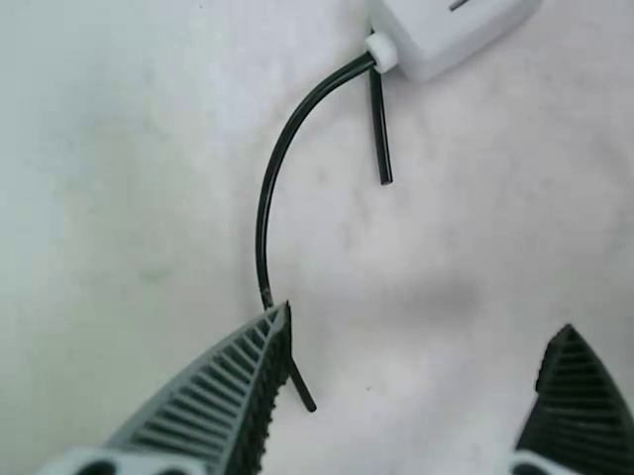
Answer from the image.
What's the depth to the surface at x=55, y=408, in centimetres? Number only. 16.9
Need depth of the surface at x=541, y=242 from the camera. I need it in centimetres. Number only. 13.7
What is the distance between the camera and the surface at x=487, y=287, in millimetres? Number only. 140
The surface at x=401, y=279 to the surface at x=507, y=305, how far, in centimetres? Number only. 3.3
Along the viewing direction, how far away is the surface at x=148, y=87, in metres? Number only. 0.168
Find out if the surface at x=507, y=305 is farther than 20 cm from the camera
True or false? false
